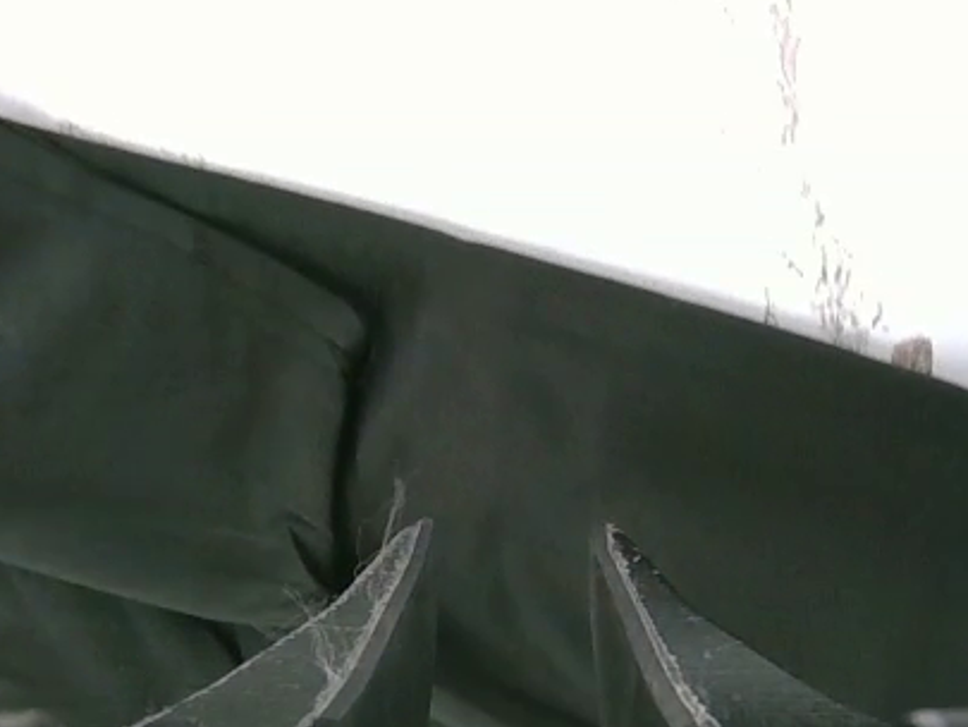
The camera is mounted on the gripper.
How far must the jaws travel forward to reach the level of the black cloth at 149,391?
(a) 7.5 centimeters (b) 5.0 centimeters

a

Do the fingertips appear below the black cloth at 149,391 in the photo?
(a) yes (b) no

a

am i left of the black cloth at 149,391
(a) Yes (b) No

b

